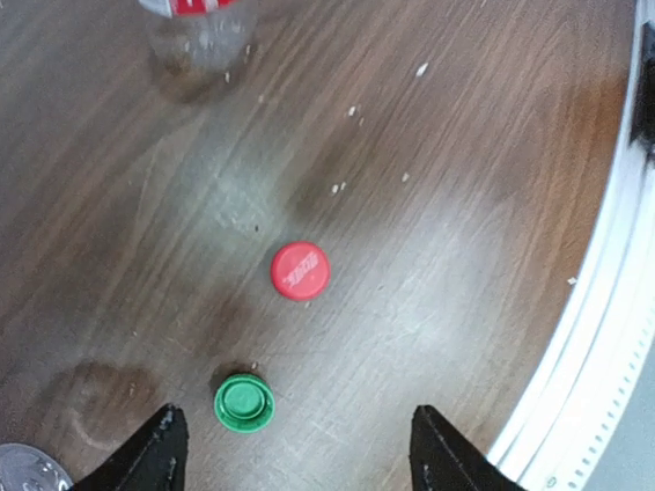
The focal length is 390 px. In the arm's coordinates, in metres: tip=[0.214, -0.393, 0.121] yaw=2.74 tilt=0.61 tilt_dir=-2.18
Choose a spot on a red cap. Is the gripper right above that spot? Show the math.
Red cap: pixel (300, 271)
Going straight down, the gripper lands at: (270, 358)
Offset right in the image: about 0.014 m
Offset up in the image: about 0.046 m
Image right, in the arm's axes = (cos(yaw), sin(yaw)) = (cos(2.74), sin(2.74)) = (-0.920, 0.391)
Image up, in the arm's axes = (-sin(yaw), cos(yaw)) = (-0.391, -0.920)
Move = offset right * image right + offset up * image up = 0.014 * (-0.920, 0.391) + 0.046 * (-0.391, -0.920) = (-0.031, -0.037) m
New position = tip + move = (0.214, -0.393) + (-0.031, -0.037) = (0.183, -0.430) m
Distance to move = sqrt((-0.031)^2 + (-0.037)^2) = 0.048 m
Lined up (within 0.02 m)? 0.048 >= 0.02, so no
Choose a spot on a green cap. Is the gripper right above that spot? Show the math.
Green cap: pixel (244, 403)
Going straight down, the gripper lands at: (270, 358)
Offset right in the image: about -0.013 m
Offset up in the image: about -0.025 m
Image right, in the arm's axes = (cos(yaw), sin(yaw)) = (cos(2.74), sin(2.74)) = (-0.920, 0.391)
Image up, in the arm's axes = (-sin(yaw), cos(yaw)) = (-0.391, -0.920)
Move = offset right * image right + offset up * image up = -0.013 * (-0.920, 0.391) + (-0.025) * (-0.391, -0.920) = (0.022, 0.018) m
New position = tip + move = (0.214, -0.393) + (0.022, 0.018) = (0.236, -0.375) m
Distance to move = sqrt(0.022^2 + 0.018^2) = 0.028 m
Lined up (within 0.02 m)? 0.028 >= 0.02, so no
